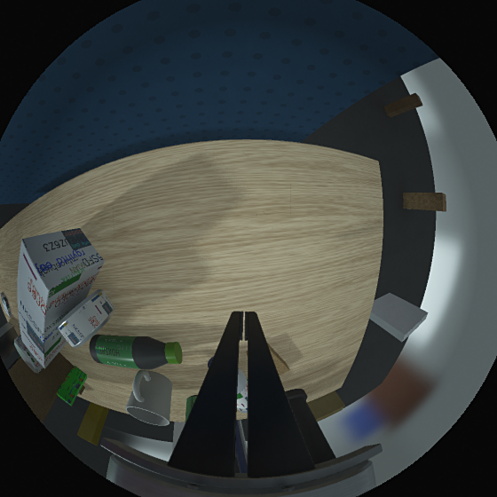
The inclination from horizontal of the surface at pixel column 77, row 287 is 90°.
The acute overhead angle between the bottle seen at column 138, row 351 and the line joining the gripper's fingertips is 8°.
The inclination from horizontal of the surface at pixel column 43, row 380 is 90°.
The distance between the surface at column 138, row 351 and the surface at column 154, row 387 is 9.4 centimetres.
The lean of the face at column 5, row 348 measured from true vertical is 0°.
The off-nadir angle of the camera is 15°.
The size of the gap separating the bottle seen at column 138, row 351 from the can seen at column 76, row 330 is 1.7 centimetres.
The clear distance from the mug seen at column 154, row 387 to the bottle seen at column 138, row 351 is 1.0 centimetres.
